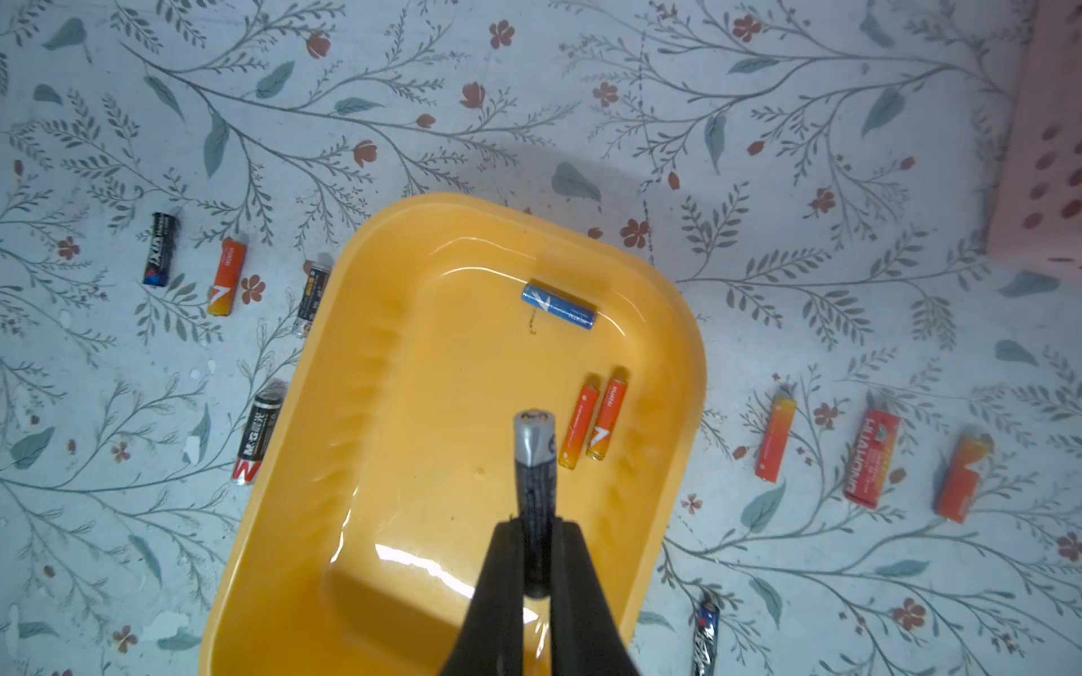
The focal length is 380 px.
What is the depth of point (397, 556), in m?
0.221
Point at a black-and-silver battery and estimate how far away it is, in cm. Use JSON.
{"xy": [268, 400], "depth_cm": 22.4}
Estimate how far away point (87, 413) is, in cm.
24.0
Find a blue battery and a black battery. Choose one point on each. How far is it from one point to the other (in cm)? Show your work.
Blue battery: at (542, 299), depth ≈ 21.5 cm
Black battery: at (163, 231), depth ≈ 23.6 cm
Offset across the image ≈ 24.1 cm
Depth offset = 23.6 − 21.5 = 2.1 cm
Straight-line distance = √(offset across the image² + depth offset²) = √(24.1² + 2.1²) = 24.2 cm
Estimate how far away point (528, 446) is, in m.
0.087
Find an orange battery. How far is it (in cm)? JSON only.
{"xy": [783, 414], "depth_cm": 20.9}
